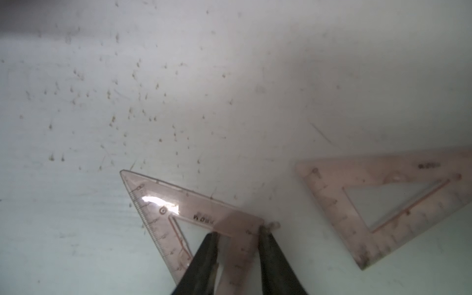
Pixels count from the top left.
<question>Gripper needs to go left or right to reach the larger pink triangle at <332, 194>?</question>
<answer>right</answer>
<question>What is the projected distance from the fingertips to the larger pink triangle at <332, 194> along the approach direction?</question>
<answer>1.0 centimetres</answer>
